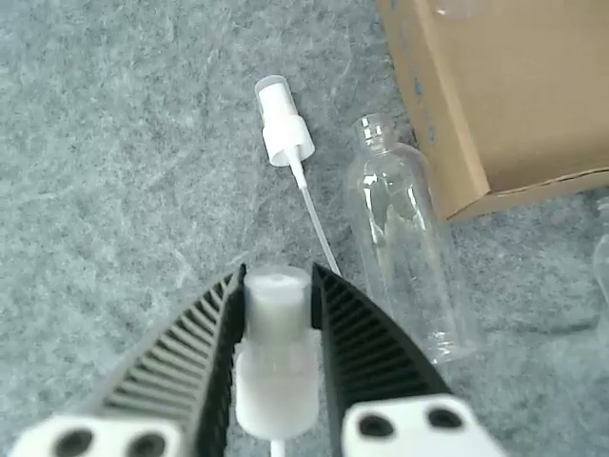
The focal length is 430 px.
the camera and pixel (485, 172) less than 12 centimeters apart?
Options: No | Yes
No
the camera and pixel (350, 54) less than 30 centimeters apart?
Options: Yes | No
Yes
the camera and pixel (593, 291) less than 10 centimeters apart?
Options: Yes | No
No
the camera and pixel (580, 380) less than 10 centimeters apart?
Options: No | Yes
No
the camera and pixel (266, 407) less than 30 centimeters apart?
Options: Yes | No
Yes
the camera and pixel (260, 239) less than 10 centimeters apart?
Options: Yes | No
No
